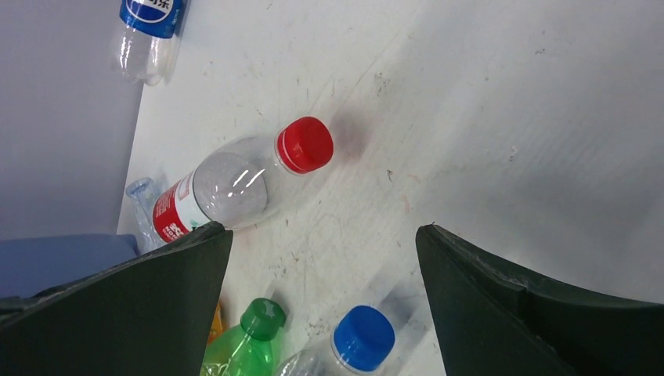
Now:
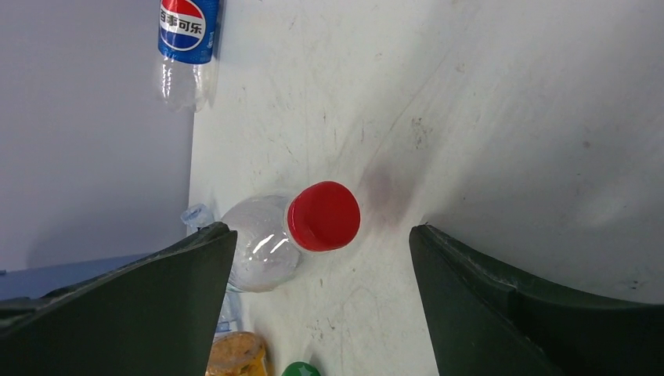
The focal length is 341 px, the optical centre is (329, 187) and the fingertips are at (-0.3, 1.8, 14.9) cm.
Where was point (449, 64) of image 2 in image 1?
[403, 33]
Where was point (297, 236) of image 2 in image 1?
[286, 158]
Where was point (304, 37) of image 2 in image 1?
[281, 15]
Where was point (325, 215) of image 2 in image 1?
[311, 138]
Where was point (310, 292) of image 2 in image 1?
[275, 235]
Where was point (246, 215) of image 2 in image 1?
[219, 161]
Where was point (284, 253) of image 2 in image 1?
[258, 186]
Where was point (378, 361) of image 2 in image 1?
[339, 273]
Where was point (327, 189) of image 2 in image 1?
[310, 121]
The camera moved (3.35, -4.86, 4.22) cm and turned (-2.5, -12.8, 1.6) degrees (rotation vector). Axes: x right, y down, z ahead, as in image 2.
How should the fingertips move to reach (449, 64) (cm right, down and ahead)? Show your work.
Match in image 1: (403, 33)
Lens distortion: small
Corrected for the turn = (403, 33) rotated by (2.5, 12.8, -1.6) degrees = (486, -2)
Shift in y = -2 − 64 = -66 px
Pixels from centre = -2 − 187 = -189 px
Depth = (focal length × move down − pixels from centre × move ahead) / shift = (341 × (-4.86) − (-189) × 4.22) / (-66) = (-1657.26 − (-797.58)) / (-66) = -859.68 / (-66) = 13.0 cm
Right of the camera = (x − centre x) × depth / focal length = (449 − 329) × 13.0 / 341 = 4.6 cm
Down from the camera = (y − centre y) × depth / focal length = (64 − 187) × 13.0 / 341 = -4.7 cm
Offset = (right, down, depth) − fingertips = (4.6, -4.7, 13.0) − (-0.3, 1.8, 14.9) = (4.9, -6.5, -1.9) cm
Would closing now pinch that exact spot? no
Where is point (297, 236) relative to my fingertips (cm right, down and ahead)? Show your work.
Match in image 1: (286, 158)
Lens distortion: small
Corrected for the turn = (286, 158) rotated by (2.5, 12.8, -1.6) degrees = (361, 143)
Shift in y = 143 − 236 = -93 px
Pixels from centre = 143 − 187 = -44 px
Depth = (focal length × move down − pixels from centre × move ahead) / shift = (341 × (-4.86) − (-44) × 4.22) / (-93) = (-1657.26 − (-185.68)) / (-93) = -1471.58 / (-93) = 15.8 cm
Right of the camera = (x − centre x) × depth / focal length = (297 − 329) × 15.8 / 341 = -1.5 cm
Down from the camera = (y − centre y) × depth / focal length = (236 − 187) × 15.8 / 341 = 2.3 cm
Offset = (right, down, depth) − fingertips = (-1.5, 2.3, 15.8) − (-0.3, 1.8, 14.9) = (-1.2, 0.5, 0.9) cm
Would closing now pinch that exact spot? yes
